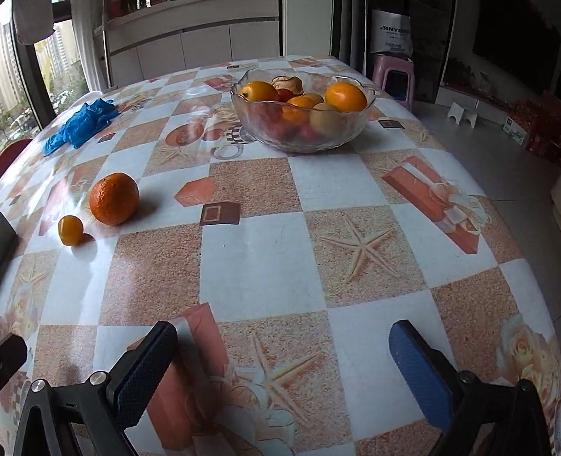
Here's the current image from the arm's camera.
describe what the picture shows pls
An open gripper is over a table with a checked, starfish-patterned cover, with two orange fruits on the left and a clear bowl of fruit toward the back.
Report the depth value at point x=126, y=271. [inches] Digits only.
5.1
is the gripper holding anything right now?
No, the gripper is open and nothing is between its fingers.
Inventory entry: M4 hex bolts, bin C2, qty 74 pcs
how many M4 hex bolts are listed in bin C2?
The entry lists 74 pcs of M4 hex bolts in bin C2.
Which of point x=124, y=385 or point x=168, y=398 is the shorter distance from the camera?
point x=124, y=385
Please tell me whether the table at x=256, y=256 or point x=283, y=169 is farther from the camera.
point x=283, y=169
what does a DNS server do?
It translates domain names into IP addresses.
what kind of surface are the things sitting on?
They're on a table with a beige and white checked cover printed with starfish and shells.
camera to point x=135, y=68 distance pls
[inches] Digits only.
44.5
